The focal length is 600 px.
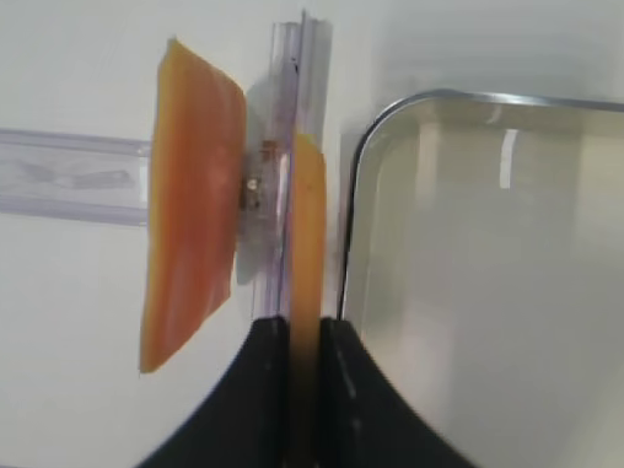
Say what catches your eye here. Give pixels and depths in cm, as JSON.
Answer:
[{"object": "cheese", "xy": [304, 307], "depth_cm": 10.0}]

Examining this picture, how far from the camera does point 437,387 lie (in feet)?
0.82

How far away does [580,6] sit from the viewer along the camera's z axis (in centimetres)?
21.7

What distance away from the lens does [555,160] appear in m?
0.23

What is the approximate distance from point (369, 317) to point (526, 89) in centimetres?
10.7

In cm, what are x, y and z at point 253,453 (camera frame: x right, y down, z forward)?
(-0.7, 2.6, 7.4)

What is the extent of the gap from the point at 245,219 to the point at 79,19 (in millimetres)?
103

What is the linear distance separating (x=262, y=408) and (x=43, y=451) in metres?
0.23

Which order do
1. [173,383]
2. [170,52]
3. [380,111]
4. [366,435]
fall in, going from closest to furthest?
[366,435]
[170,52]
[380,111]
[173,383]

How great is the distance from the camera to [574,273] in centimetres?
23.9

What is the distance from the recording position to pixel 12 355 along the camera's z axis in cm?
26.3

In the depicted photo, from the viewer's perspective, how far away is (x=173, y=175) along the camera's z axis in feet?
0.49

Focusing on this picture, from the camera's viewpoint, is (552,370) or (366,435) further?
(552,370)

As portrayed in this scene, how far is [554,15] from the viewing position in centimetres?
21.9

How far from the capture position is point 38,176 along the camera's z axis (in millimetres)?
248

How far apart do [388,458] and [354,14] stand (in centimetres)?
18.8

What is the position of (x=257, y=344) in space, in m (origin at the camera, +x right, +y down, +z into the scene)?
(-0.009, 0.019, 0.104)

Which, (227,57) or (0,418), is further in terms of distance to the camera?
(0,418)
